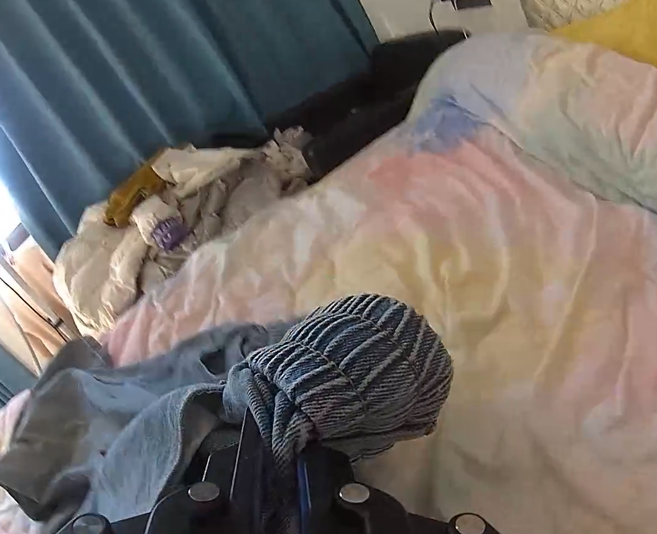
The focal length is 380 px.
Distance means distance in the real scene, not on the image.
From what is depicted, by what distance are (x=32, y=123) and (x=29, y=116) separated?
0.038 m

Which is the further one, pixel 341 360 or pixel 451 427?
pixel 451 427

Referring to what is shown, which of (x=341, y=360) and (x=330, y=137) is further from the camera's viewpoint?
(x=330, y=137)

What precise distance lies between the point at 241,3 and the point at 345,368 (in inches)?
65.98

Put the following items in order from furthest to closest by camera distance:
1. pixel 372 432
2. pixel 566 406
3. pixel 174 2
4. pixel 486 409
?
pixel 174 2, pixel 486 409, pixel 566 406, pixel 372 432

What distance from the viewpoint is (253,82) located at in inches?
56.52

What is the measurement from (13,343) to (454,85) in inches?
84.21

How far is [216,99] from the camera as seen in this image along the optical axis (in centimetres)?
142.1

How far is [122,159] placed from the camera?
1.366 m

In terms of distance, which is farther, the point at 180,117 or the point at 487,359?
the point at 180,117

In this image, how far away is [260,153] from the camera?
1.217 m

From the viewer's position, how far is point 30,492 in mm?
318

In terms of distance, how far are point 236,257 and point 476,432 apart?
1.480 ft

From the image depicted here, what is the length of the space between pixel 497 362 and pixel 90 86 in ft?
5.286

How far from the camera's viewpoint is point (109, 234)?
1.192 m

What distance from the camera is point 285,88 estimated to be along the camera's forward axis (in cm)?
151.0

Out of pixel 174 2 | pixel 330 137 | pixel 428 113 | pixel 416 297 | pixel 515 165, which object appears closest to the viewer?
pixel 416 297

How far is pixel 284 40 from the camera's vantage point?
1422 mm

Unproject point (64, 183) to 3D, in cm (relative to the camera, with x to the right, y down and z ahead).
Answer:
(-106.7, -39.0, 127.2)

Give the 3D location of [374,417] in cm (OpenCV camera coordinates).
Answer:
(1.4, 4.3, 10.4)

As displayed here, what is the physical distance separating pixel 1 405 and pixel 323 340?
2.265 meters

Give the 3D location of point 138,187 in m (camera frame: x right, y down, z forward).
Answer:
(-0.596, -0.274, 1.095)

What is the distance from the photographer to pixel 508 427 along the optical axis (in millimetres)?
259
